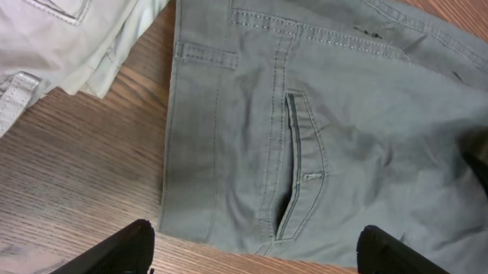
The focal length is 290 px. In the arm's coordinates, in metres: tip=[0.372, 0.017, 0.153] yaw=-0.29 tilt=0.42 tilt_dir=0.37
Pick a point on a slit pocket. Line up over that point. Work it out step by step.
Slit pocket: pixel (297, 165)
Spot straight below the gripper: (201, 150)
Error right in the picture ≈ 0.072 m
Error up in the picture ≈ -0.015 m
Picture right, in the arm's axes = (cos(yaw), sin(yaw)) = (cos(-0.29), sin(-0.29)) = (0.958, -0.286)
Picture up, in the arm's axes = (-sin(yaw), cos(yaw)) = (0.286, 0.958)
Move = error right × picture right + error up × picture up = 0.072 × (0.958, -0.286) + (-0.015) × (0.286, 0.958) = (0.065, -0.035) m
New position = tip + move = (0.372, 0.017) + (0.065, -0.035) = (0.437, -0.018) m
Distance to move = √(0.065² + (-0.035)²) = 0.074 m
Already lined up (within 0.02 m)? 0.074 ≥ 0.02, so no
